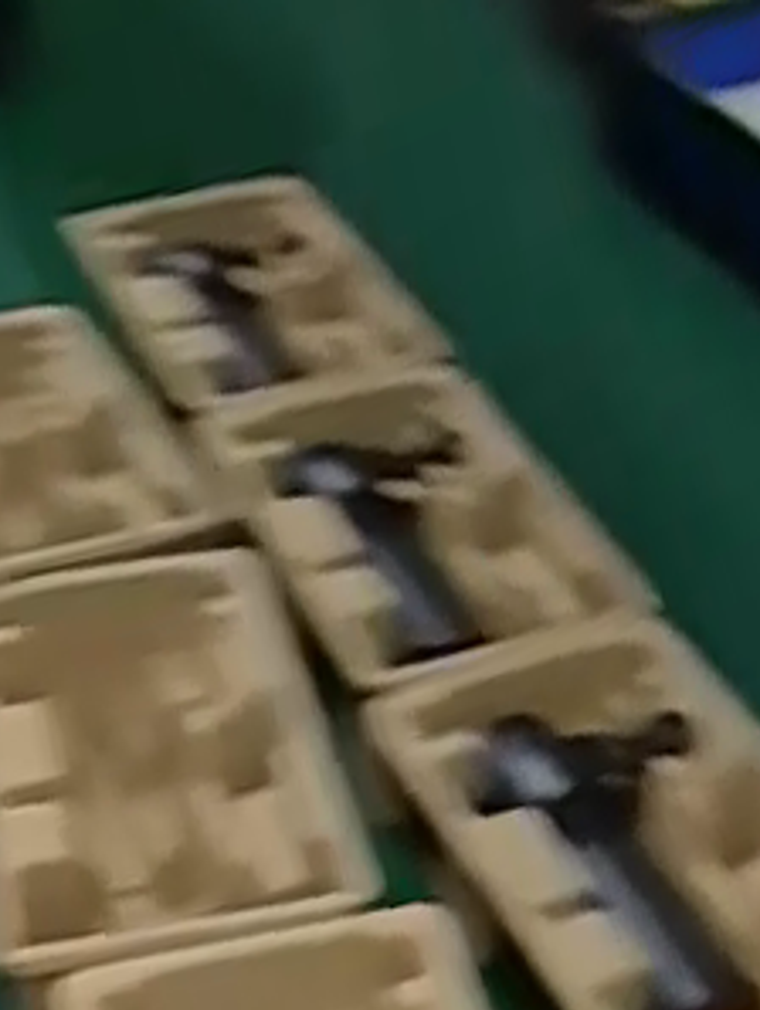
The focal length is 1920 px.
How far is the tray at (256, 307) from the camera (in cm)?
113.2
